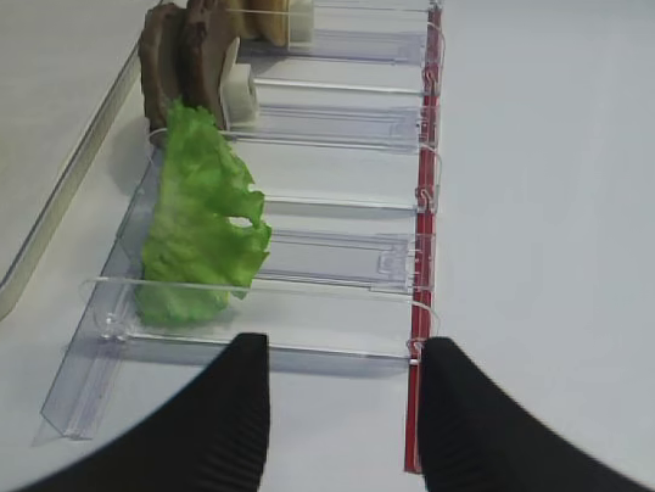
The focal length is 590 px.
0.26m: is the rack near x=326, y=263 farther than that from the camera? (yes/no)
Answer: yes
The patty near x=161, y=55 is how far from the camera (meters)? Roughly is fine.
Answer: approximately 0.34m
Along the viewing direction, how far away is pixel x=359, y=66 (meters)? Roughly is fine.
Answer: approximately 0.47m
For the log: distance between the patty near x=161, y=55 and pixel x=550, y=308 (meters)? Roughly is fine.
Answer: approximately 0.26m
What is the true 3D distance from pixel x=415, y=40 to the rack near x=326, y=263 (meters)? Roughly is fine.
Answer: approximately 0.24m
